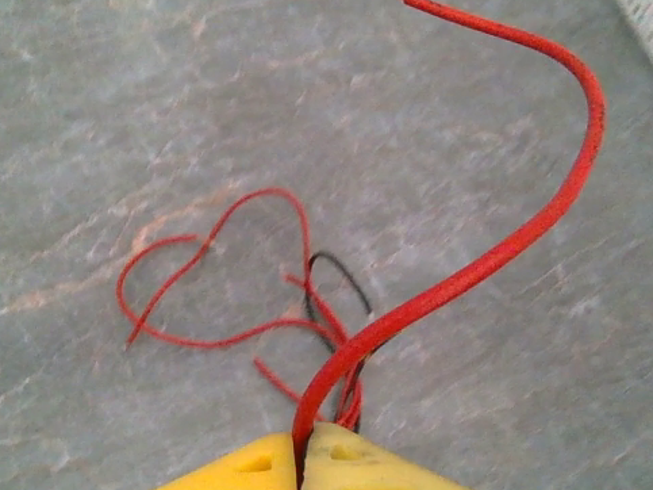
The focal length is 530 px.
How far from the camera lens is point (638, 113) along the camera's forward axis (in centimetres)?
46.7

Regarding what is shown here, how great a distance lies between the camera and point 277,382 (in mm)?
322

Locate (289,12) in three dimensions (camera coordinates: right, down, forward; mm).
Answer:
(-32, -201, 465)

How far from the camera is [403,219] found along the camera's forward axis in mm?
388

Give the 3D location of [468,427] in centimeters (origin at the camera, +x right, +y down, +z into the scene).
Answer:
(8.7, 11.2, 32.9)

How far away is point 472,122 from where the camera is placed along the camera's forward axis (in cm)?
43.7

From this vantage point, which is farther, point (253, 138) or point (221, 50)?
point (221, 50)

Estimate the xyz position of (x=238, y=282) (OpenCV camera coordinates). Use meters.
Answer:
(-0.058, 0.025, 0.349)

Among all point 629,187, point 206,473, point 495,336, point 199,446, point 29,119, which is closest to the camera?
point 206,473

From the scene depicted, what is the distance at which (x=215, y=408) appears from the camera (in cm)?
31.2

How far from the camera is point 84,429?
0.30m

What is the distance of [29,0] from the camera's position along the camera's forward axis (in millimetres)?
432

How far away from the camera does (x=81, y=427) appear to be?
0.30 meters

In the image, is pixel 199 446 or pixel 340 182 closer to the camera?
pixel 199 446

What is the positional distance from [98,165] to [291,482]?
0.35 m

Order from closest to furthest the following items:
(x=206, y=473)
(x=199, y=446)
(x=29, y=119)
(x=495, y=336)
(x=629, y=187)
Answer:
1. (x=206, y=473)
2. (x=199, y=446)
3. (x=495, y=336)
4. (x=29, y=119)
5. (x=629, y=187)

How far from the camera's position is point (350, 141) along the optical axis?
16.22 inches

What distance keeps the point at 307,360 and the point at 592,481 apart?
188 millimetres

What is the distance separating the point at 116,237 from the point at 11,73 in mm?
168

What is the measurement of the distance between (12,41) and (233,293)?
27.7 cm

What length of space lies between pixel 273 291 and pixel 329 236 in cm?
5.7

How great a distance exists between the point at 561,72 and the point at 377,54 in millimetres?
164
